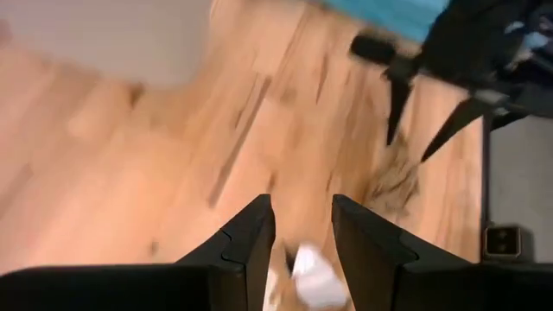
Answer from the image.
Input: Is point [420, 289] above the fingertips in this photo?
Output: no
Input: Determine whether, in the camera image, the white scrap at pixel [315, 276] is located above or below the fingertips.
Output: below
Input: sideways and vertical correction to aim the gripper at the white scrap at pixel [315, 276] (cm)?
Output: right by 2.8, down by 16.1
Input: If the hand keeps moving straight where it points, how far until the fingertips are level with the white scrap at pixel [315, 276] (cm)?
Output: 13.7
